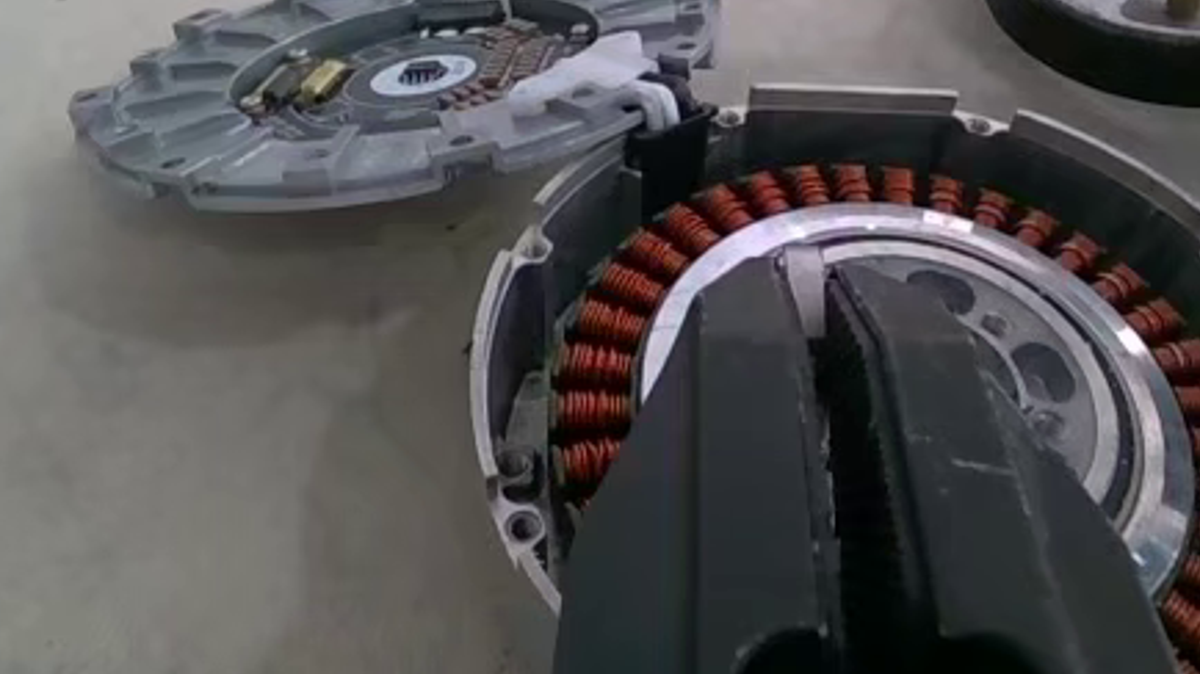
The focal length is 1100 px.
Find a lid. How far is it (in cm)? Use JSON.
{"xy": [405, 78], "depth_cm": 16.4}
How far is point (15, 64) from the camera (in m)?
0.184
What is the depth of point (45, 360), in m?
0.140
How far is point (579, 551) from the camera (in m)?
0.063
